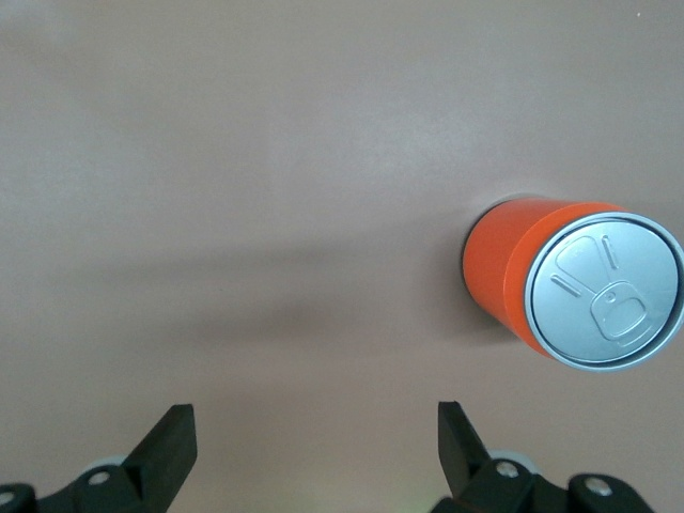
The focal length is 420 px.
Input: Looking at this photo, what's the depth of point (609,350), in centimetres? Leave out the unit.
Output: 42.3
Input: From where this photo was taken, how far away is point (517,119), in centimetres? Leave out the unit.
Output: 57.8
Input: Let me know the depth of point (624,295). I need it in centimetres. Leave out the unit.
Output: 41.0
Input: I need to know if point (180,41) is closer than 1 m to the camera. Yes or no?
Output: Yes.
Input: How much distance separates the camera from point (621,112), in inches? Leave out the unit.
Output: 22.6
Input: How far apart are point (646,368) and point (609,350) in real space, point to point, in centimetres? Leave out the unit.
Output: 30.1
